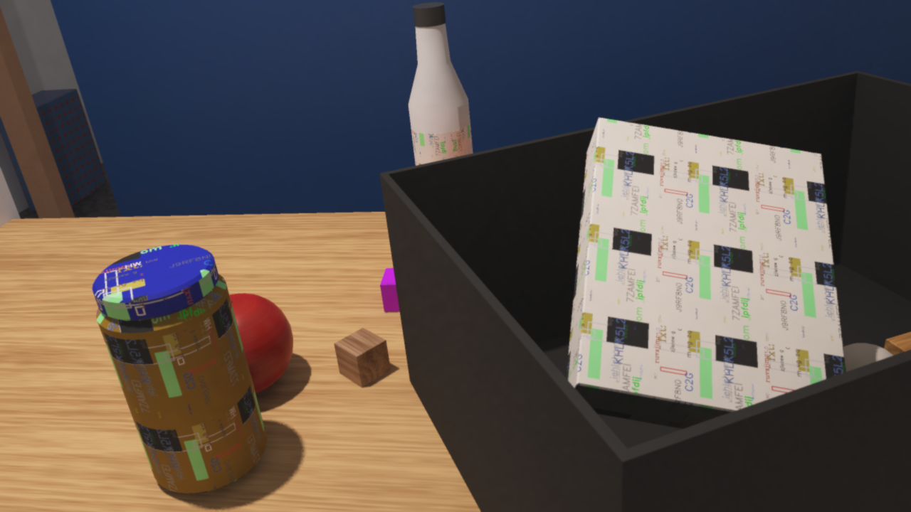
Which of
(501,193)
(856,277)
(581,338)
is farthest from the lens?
(856,277)

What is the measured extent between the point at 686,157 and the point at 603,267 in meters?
0.091

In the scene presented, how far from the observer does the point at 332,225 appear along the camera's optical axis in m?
0.847

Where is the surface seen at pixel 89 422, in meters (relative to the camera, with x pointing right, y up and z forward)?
(-0.275, -0.125, 0.566)

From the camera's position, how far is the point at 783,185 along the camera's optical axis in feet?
1.356

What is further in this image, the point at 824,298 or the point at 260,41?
the point at 260,41

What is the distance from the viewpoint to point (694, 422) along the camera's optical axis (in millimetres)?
363

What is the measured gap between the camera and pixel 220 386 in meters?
0.461

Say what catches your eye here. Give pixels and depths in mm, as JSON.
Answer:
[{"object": "block", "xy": [362, 357], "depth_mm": 565}]

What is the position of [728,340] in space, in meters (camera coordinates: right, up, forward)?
(0.131, -0.041, 0.363)

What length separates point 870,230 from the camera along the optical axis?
626 millimetres

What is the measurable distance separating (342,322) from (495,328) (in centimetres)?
34.2

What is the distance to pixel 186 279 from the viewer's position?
0.435 metres

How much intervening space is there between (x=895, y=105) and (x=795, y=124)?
0.071m

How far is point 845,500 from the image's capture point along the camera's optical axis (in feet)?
0.985

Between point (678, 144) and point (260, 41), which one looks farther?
point (260, 41)

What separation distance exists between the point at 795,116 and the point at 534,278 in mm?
246

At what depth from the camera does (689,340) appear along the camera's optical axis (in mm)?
362
